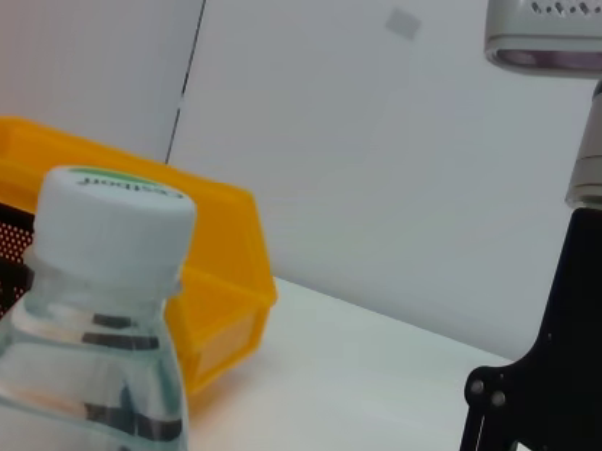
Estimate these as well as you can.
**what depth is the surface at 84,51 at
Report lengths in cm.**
Somewhere near 69.2 cm.

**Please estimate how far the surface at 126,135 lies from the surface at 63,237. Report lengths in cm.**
Roughly 65.1 cm.

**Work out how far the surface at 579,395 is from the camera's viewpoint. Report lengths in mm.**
302 mm.

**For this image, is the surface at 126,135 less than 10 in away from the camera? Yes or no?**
no

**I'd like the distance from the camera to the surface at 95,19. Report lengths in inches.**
27.3 in from the camera.

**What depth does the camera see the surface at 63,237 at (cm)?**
16.3 cm from the camera.

